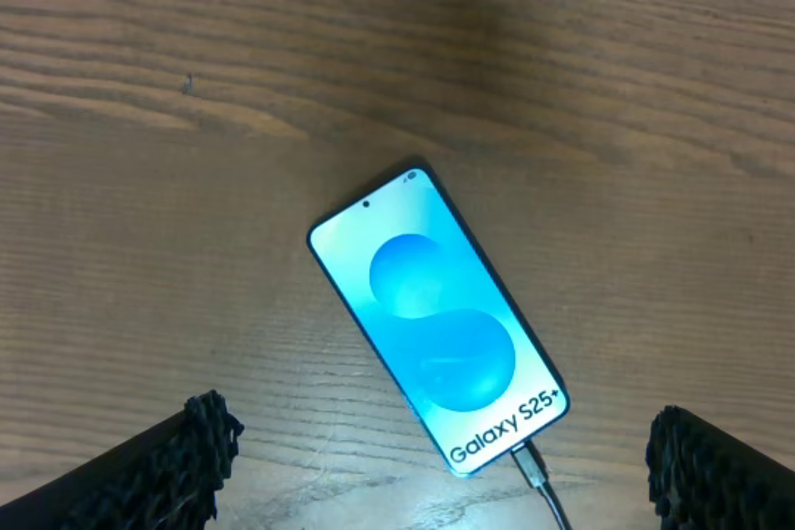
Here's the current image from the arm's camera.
**Moving forward 8 cm along where it's aimed, does the hand stay short of the phone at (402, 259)?**
yes

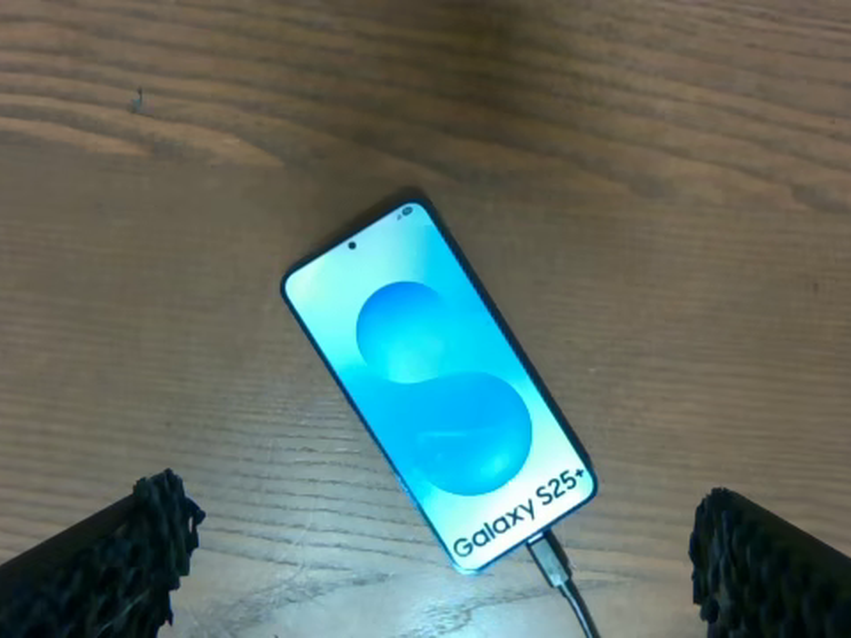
**Moving forward 8.7 cm along where it's aimed, does the hand stay short of the phone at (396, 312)?**
yes

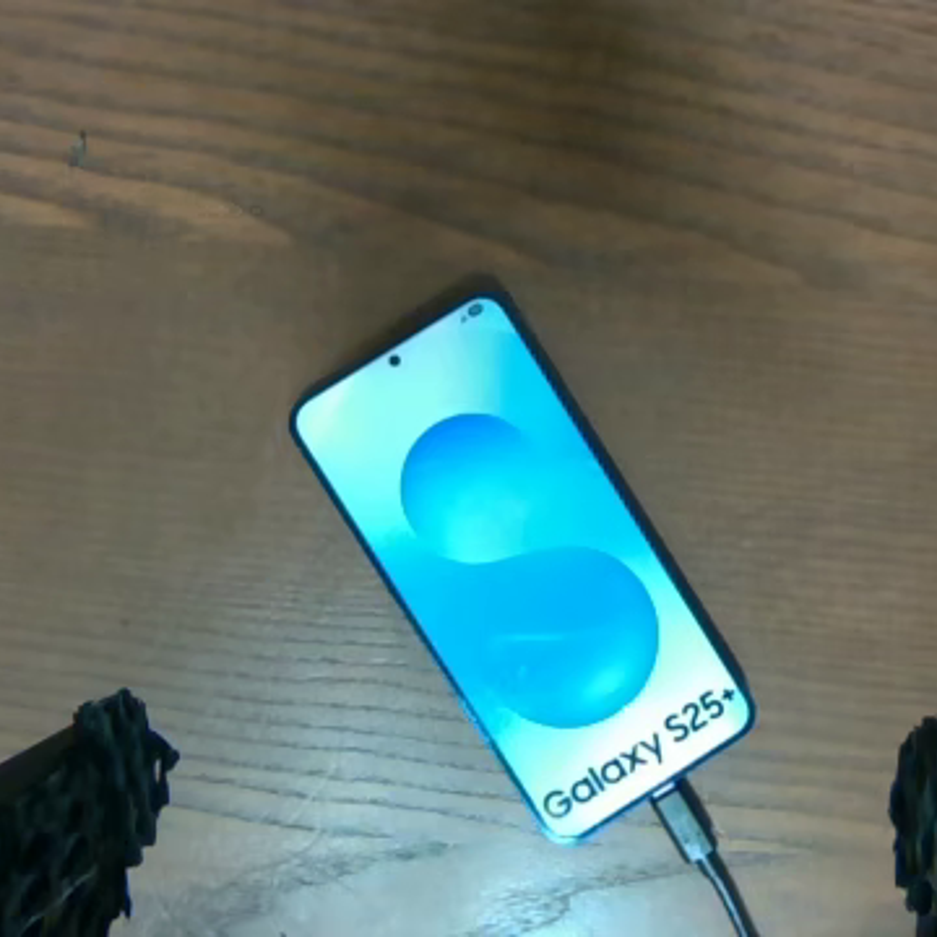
**Moving forward 30 cm along where it's aimed, does the hand stay short of the phone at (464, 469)?**
no

